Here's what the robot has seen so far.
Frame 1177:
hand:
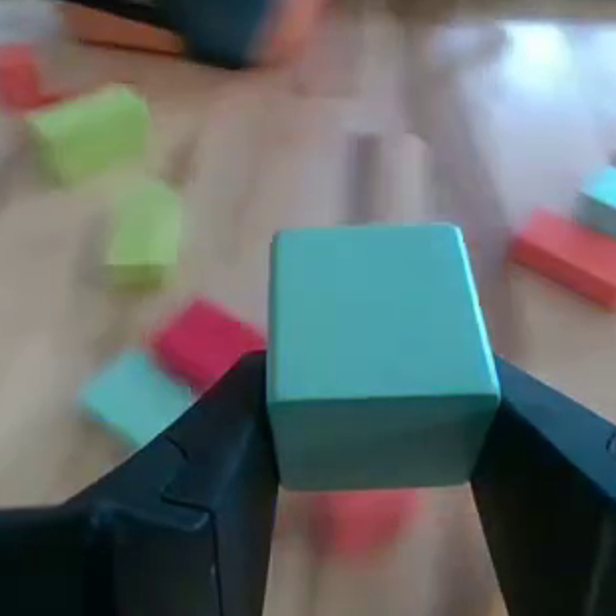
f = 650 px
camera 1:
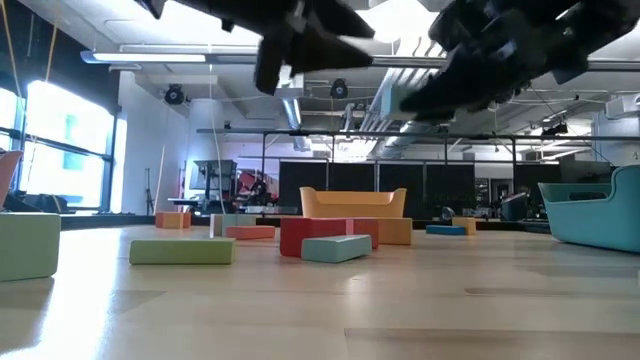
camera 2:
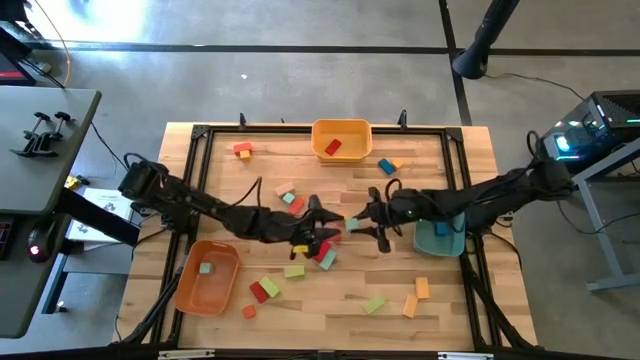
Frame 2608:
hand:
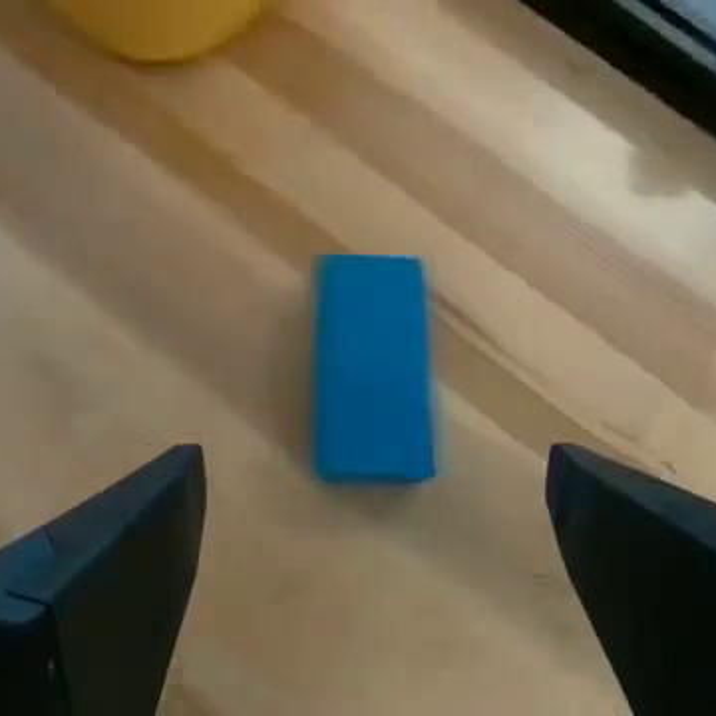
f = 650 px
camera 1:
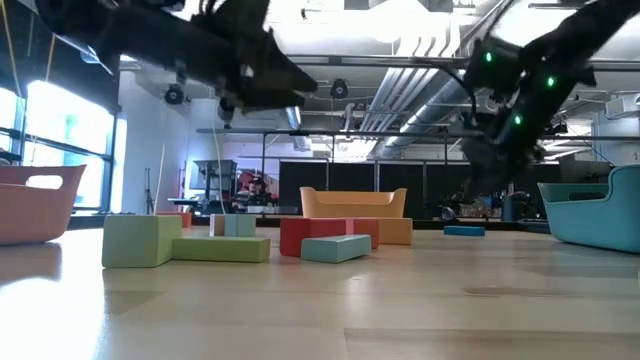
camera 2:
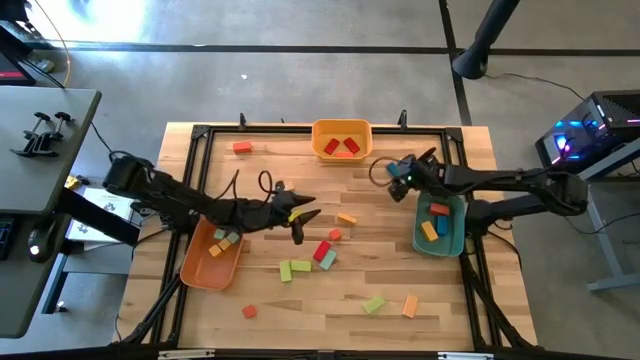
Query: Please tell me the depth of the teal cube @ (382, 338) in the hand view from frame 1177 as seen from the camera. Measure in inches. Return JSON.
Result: {"result_in": 3.3}
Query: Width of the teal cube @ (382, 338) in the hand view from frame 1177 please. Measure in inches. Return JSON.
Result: {"result_in": 1.2}
